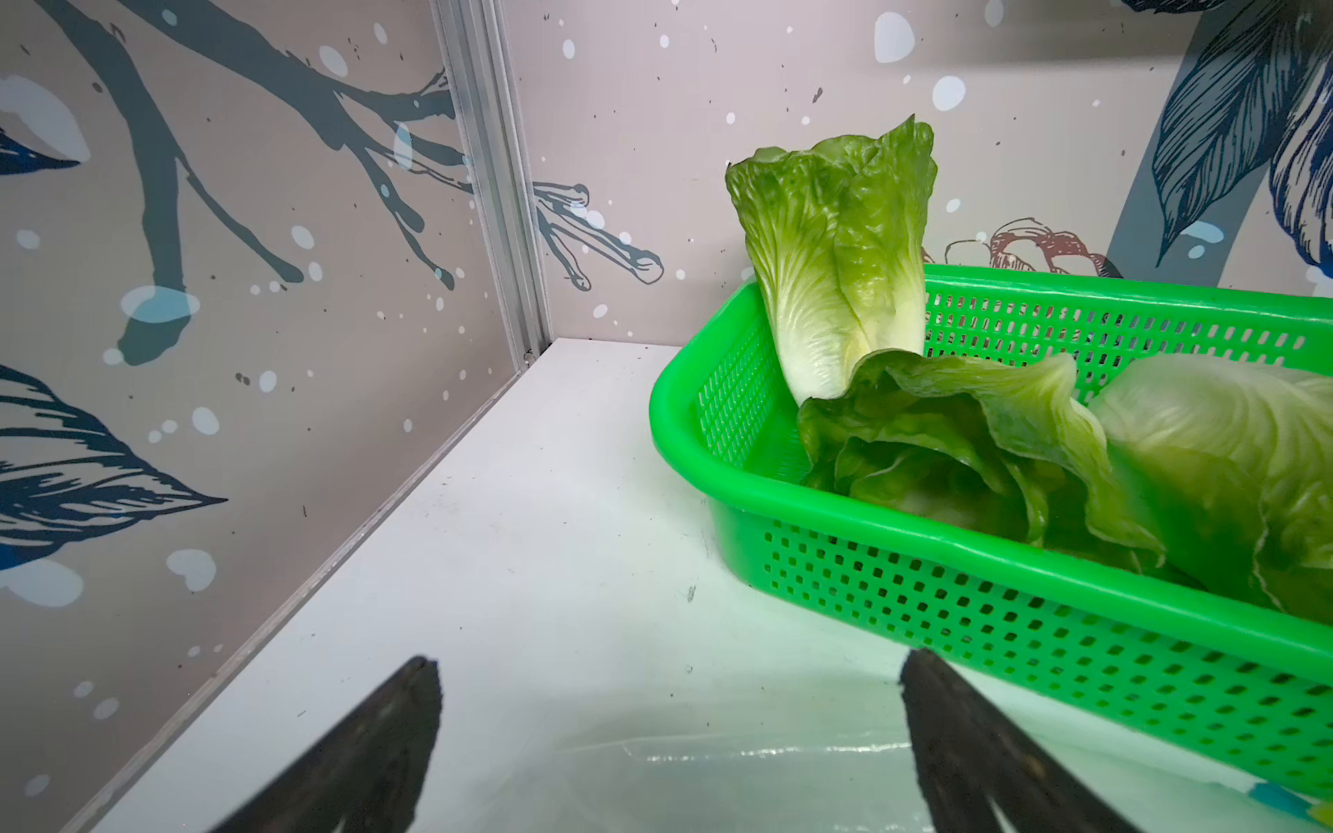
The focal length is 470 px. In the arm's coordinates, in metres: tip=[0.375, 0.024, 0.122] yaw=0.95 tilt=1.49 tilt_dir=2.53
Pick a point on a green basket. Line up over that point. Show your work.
Green basket: at (1201, 669)
Spot straight below the gripper: below the picture
Offset right in the picture: about 0.170 m
Offset up in the picture: about 0.032 m
Picture right, in the arm's axes = (cos(yaw), sin(yaw)) = (cos(0.95), sin(0.95)) = (0.582, 0.813)
Picture up, in the arm's axes = (-sin(yaw), cos(yaw)) = (-0.813, 0.582)
Move = offset right * picture right + offset up * picture up = 0.170 * (0.582, 0.813) + 0.032 * (-0.813, 0.582) = (0.073, 0.157) m
Target = tip + move = (0.375, 0.024) + (0.073, 0.157) = (0.448, 0.181) m
Distance to move = sqrt(0.073^2 + 0.157^2) = 0.173 m
Lined up to begin with (within 0.02 m)? 0.173 >= 0.02, so no
